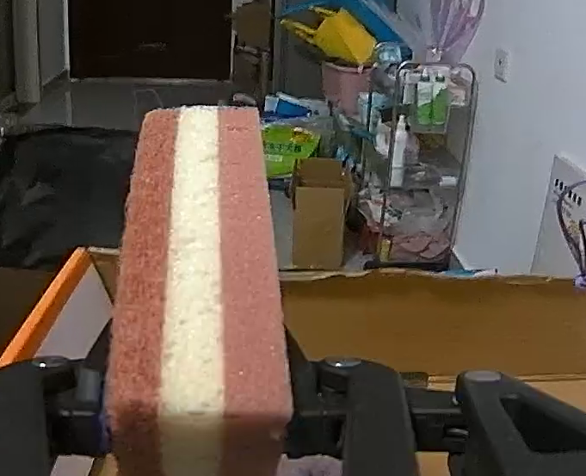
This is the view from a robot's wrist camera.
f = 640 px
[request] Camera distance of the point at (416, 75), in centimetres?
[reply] 179.4cm
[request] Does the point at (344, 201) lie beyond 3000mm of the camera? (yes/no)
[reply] No
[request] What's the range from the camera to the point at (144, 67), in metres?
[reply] 4.537m
